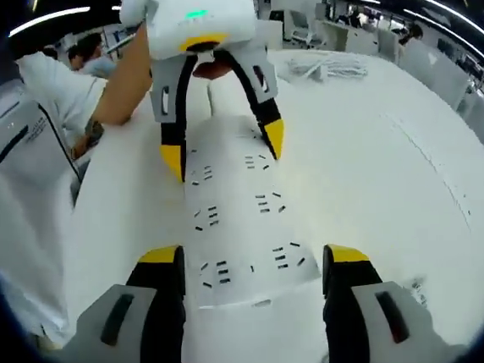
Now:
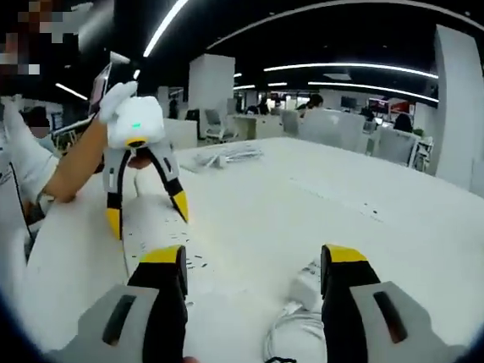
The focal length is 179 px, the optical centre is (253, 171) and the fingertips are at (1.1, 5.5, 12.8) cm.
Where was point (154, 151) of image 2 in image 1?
[237, 55]
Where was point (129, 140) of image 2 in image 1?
[187, 43]
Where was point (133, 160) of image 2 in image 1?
[202, 67]
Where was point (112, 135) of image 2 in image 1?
[152, 40]
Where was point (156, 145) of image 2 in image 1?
[240, 46]
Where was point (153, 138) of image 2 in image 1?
[236, 35]
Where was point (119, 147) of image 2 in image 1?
[170, 56]
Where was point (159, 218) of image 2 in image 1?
[239, 154]
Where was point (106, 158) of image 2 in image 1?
[154, 74]
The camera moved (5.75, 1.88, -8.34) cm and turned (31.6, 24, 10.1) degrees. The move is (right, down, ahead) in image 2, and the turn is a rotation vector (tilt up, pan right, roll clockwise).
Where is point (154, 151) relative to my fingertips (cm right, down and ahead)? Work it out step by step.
Match in image 1: (237, 55)
Lens distortion: too large to triangulate
Estimated depth ≈ 23.3 cm
Right of the camera ≈ -14.5 cm
Down from the camera ≈ -3.0 cm
From the fingertips = (right, down, depth) − fingertips = (-14.5, -3.0, 23.3) − (1.1, 5.5, 12.8) = (-15.6, -8.5, 10.5) cm
Is that point where the fingertips would close? no
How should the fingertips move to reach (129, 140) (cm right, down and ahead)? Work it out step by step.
Match in image 1: (187, 43)
Lens distortion: too large to triangulate
Estimated depth ≈ 17.0 cm
Right of the camera ≈ -14.5 cm
Down from the camera ≈ -3.6 cm
From the fingertips = (right, down, depth) − fingertips = (-14.5, -3.6, 17.0) − (1.1, 5.5, 12.8) = (-15.6, -9.1, 4.2) cm
Is that point where the fingertips would close? no
